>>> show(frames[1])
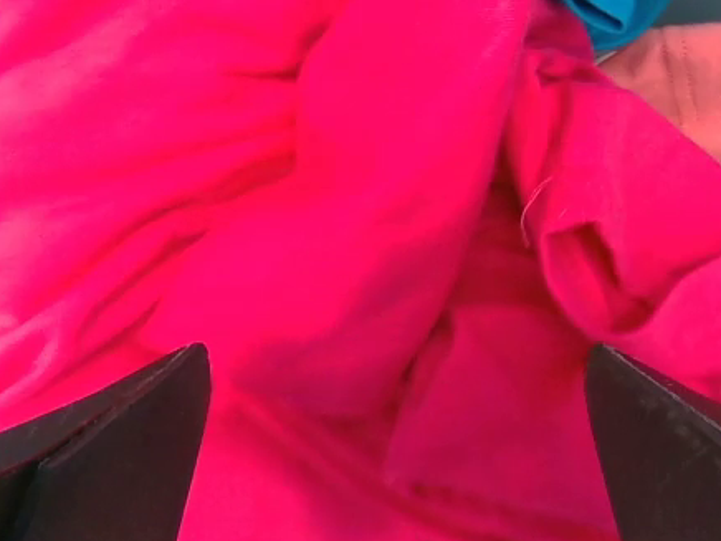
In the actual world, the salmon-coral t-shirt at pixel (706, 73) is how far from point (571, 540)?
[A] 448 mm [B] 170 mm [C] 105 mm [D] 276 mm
B

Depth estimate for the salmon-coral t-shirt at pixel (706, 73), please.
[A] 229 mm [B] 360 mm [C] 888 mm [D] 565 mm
A

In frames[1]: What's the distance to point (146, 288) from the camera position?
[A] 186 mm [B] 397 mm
A

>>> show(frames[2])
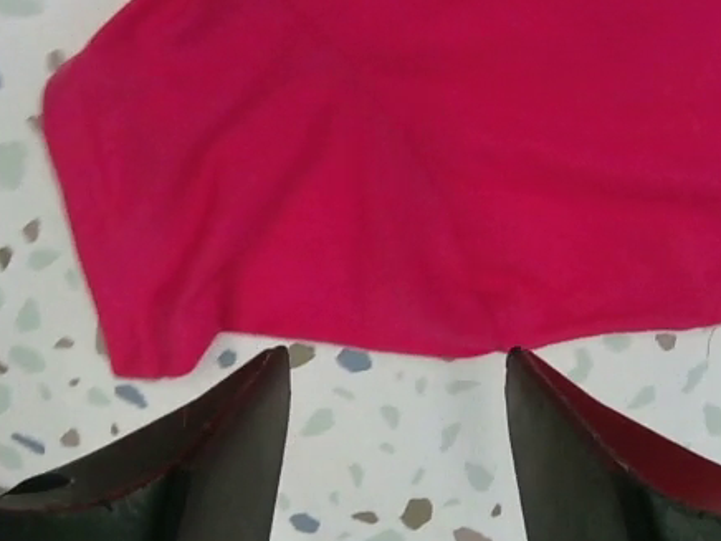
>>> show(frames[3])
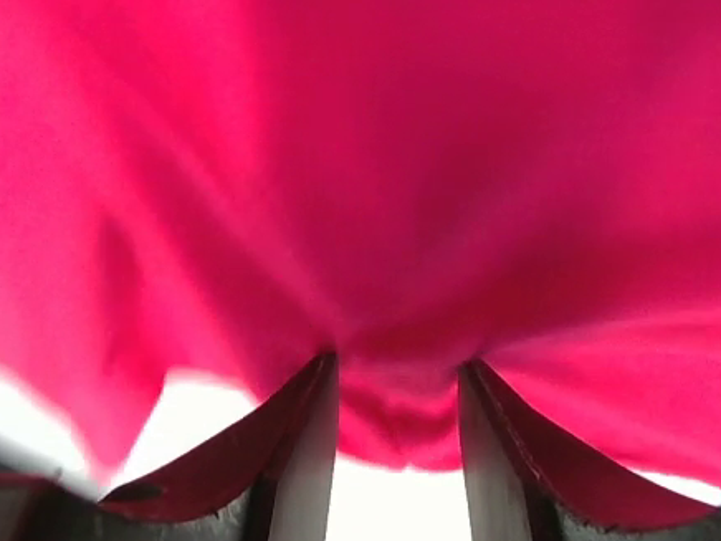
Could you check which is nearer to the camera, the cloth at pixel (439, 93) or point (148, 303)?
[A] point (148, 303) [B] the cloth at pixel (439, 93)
B

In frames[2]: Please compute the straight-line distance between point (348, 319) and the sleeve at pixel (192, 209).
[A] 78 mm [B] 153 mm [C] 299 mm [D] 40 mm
A

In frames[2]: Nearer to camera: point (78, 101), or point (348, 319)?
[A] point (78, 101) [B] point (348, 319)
A

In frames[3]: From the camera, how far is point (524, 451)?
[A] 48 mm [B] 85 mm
B

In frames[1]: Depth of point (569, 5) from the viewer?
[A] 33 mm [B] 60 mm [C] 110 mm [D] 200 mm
D

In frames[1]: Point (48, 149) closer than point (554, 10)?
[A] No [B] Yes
B

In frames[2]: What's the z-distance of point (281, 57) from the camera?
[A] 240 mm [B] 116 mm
A

